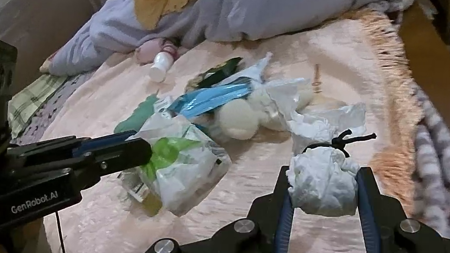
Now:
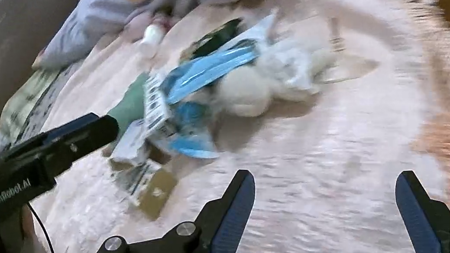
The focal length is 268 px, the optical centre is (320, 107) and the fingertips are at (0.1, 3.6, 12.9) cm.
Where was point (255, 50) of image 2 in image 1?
[250, 86]
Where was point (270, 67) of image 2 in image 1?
[261, 101]
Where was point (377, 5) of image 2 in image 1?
[352, 55]
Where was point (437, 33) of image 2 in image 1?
[396, 81]
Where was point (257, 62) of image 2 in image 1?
[250, 96]
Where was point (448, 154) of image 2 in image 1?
[387, 175]
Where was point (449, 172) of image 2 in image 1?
[386, 188]
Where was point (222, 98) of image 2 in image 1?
[220, 124]
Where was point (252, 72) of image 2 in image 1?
[246, 105]
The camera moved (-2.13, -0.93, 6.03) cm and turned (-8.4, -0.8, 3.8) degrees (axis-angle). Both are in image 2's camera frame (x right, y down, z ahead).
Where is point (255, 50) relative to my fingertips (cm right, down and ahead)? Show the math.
In image 1: (250, 86)
Lens distortion: small
With the camera's turn undone = (250, 86) rotated by (8.4, 0.8, -3.8) degrees = (250, 51)
Parallax in x = 250 − 255 = -5 px, too small to triangulate
Depth ≈ 26.6 cm
Right of the camera ≈ -6.7 cm
Down from the camera ≈ -5.9 cm
Offset = (right, down, depth) − fingertips = (-6.7, -5.9, 26.6) − (0.1, 3.6, 12.9) = (-6.8, -9.5, 13.7) cm
If I closed now, would that point be between the fingertips? no
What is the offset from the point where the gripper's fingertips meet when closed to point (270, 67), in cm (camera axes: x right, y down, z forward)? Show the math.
In image 1: (261, 101)
Lens distortion: small
With the camera's turn undone = (261, 101) rotated by (8.4, 0.8, -3.8) degrees = (263, 65)
Parallax in x = 263 − 270 = -7 px, too small to triangulate
Depth ≈ 25.0 cm
Right of the camera ≈ -4.8 cm
Down from the camera ≈ -3.8 cm
Offset = (right, down, depth) − fingertips = (-4.8, -3.8, 25.0) − (0.1, 3.6, 12.9) = (-4.9, -7.4, 12.1) cm
If I closed now, would that point be between the fingertips? no
